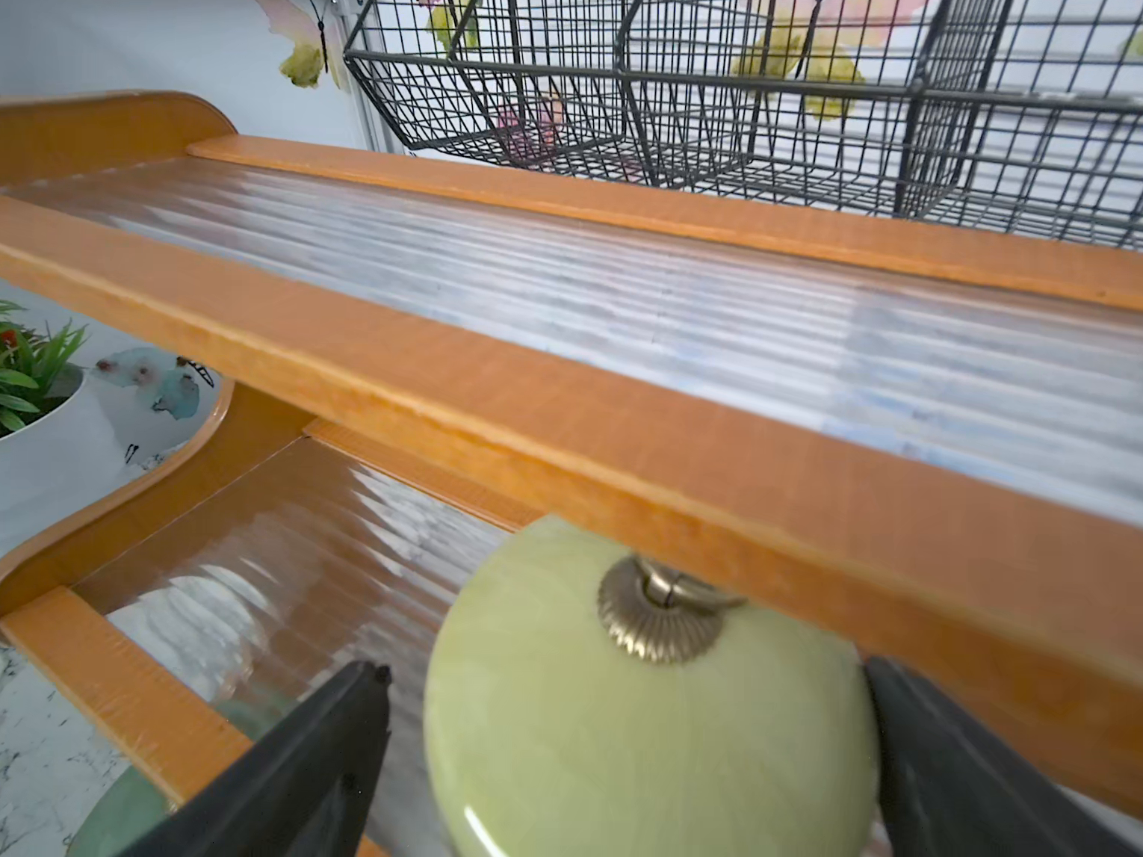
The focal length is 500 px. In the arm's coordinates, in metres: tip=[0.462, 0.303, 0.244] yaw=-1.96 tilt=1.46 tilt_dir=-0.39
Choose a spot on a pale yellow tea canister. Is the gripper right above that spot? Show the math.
Pale yellow tea canister: at (636, 737)
Where the gripper would land: (614, 691)
Gap right in the image ≈ 0.003 m
Gap up in the image ≈ -0.016 m
Image right, in the arm's axes = (cos(yaw), sin(yaw)) = (cos(-1.96), sin(-1.96)) = (-0.379, -0.925)
Image up, in the arm's axes = (-sin(yaw), cos(yaw)) = (0.925, -0.379)
Move = gap right · image right + gap up · image up = 0.003 · (-0.379, -0.925) + (-0.016) · (0.925, -0.379) = (-0.016, 0.003) m
Goal = tip + move = (0.462, 0.303) + (-0.016, 0.003) = (0.446, 0.306) m
Length of the move = √((-0.016)² + 0.003²) = 0.016 m
Lined up (within 0.02 m)? 0.016 < 0.02, so yes
